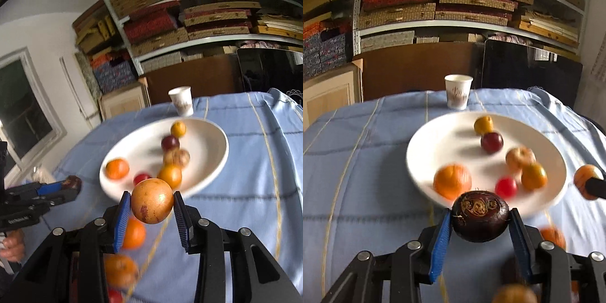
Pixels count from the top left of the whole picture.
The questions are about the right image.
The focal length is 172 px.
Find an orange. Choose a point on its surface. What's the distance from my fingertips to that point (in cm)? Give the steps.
Where the fingertips would meet: at (479, 216), depth: about 13.1 cm
Orange: at (452, 181), depth: about 19.3 cm
Ahead = object depth - fingertip depth = 19.3 - 13.1 = 6.2 cm
Right of the fingertips: about -3.1 cm
Down from the fingertips: about -2.3 cm
Distance = sqrt(ahead^2 + right^2 + down^2) = sqrt(6.2^2 + (-3.1)^2 + (-2.3)^2) = 7.3 cm
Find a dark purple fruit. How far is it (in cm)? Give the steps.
Position in the image: (480, 217)
Edge pixels: (451, 215), (508, 217)
Size in the image = sqrt((508 - 451)^2 + (217 - 215)^2) = 57 px
Actual size: about 3.9 cm
Distance from the camera = focal length * actual size / size in the image = 172 * 3.9 / 57 = 11.8 cm
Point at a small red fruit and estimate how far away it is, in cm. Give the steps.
Position in the image: (505, 186)
Edge pixels: (497, 181), (516, 194)
Size in the image = sqrt((516 - 497)^2 + (194 - 181)^2) = 23 px
Actual size: about 2.9 cm
Distance from the camera = focal length * actual size / size in the image = 172 * 2.9 / 23 = 21.7 cm
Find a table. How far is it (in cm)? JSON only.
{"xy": [351, 143], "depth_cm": 28.9}
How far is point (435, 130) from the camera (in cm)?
30.1
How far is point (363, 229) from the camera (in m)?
0.174
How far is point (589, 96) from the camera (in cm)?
130.1
